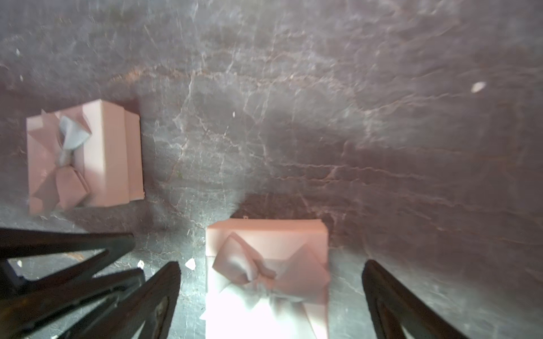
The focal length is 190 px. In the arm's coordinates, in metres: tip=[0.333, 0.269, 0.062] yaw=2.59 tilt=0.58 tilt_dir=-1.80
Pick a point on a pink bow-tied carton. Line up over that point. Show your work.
Pink bow-tied carton: at (274, 253)
Going straight down, the gripper lands at: (274, 263)
Gap right in the image ≈ 0.000 m
Gap up in the image ≈ 0.005 m
Image right, in the arm's axes = (cos(yaw), sin(yaw)) = (cos(2.59), sin(2.59)) = (-0.852, 0.524)
Image up, in the arm's axes = (-sin(yaw), cos(yaw)) = (-0.524, -0.852)
Move = gap right × image right + gap up × image up = 0.000 × (-0.852, 0.524) + 0.005 × (-0.524, -0.852) = (-0.003, -0.004) m
Goal = tip + move = (0.333, 0.269) + (-0.003, -0.004) = (0.330, 0.265) m
Distance to move = √((-0.003)² + (-0.004)²) = 0.005 m
Lined up before moving (within 0.02 m)? 0.005 < 0.02, so yes
